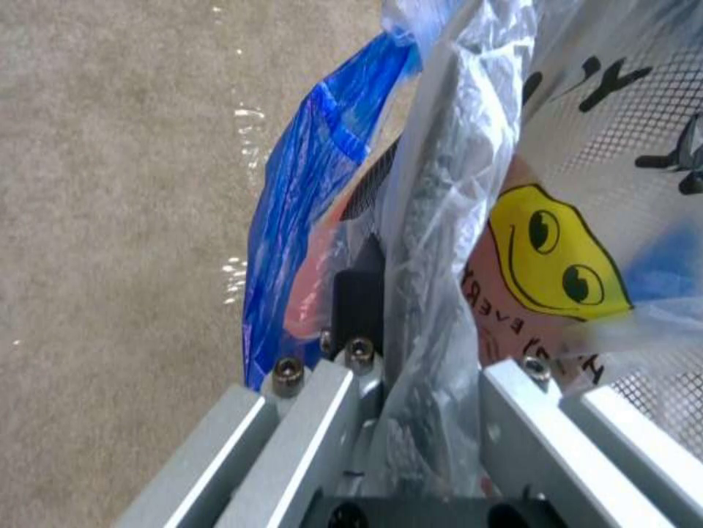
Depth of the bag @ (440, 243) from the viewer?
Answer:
approximately 9.6 cm
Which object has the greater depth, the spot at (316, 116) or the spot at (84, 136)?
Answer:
the spot at (84, 136)
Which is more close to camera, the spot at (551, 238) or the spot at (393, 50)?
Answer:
the spot at (393, 50)
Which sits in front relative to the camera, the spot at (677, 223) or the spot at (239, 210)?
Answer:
the spot at (677, 223)
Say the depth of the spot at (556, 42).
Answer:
approximately 16.8 cm
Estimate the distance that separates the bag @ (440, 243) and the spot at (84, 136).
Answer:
approximately 48.5 cm
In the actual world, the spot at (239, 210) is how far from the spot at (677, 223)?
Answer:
approximately 43.8 cm
